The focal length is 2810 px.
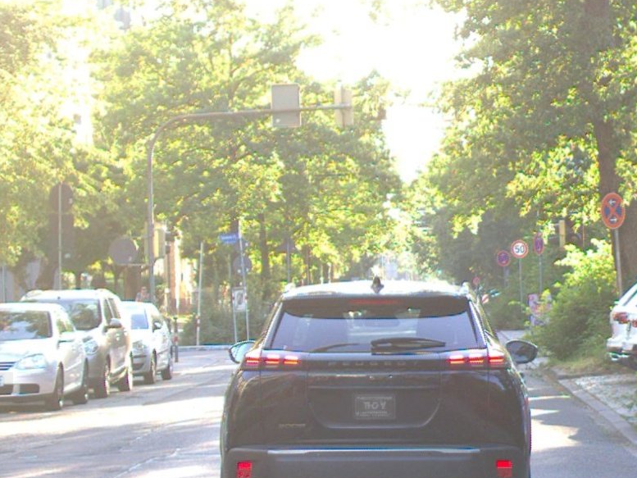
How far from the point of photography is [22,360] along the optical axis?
37.5 meters

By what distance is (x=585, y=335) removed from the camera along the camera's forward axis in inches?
2047

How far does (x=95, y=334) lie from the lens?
38.9m

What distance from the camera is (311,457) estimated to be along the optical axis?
14.9 meters

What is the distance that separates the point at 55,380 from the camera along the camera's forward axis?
37591 mm

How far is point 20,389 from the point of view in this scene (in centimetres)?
3752

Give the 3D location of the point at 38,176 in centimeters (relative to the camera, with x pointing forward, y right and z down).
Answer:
(5599, -552, -121)

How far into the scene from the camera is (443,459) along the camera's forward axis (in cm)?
1484

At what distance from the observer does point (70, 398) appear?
37.9 metres

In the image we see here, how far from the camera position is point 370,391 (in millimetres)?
14936
